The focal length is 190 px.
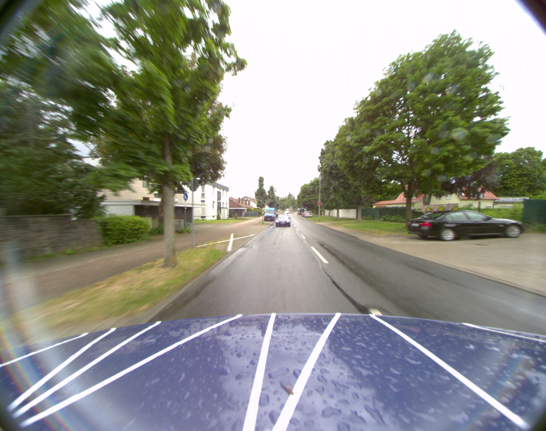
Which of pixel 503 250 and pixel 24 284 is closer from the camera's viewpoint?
pixel 24 284

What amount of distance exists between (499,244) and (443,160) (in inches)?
174

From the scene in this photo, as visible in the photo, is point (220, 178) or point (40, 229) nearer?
point (40, 229)

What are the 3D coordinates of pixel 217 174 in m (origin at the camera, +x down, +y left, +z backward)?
(-3.76, 4.87, -16.60)

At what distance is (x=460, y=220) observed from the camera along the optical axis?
30.2 ft

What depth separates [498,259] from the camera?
627 centimetres

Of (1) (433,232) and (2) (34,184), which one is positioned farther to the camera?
(1) (433,232)

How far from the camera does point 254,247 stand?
9.85 metres

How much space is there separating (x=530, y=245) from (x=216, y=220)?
3113 cm

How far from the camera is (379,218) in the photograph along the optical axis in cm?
2816

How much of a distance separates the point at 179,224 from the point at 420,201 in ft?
150

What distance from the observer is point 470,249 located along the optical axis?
795cm

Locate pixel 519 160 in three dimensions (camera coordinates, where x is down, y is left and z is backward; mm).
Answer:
(-12950, -55377, -43308)

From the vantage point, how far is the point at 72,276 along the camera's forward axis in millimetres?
4887

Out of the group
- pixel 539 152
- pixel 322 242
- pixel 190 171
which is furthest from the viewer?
pixel 539 152

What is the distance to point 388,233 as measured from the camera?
1424cm

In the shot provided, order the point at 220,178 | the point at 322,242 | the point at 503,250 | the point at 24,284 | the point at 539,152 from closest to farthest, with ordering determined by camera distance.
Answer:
the point at 24,284, the point at 503,250, the point at 322,242, the point at 220,178, the point at 539,152

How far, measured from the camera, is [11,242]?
5.41m

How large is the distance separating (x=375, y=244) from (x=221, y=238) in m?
9.16

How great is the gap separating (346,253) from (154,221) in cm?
1471

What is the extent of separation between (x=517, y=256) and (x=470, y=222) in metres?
2.62

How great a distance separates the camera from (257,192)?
27.5 m

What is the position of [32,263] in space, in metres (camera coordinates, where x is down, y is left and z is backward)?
(1.39, 7.38, -5.86)
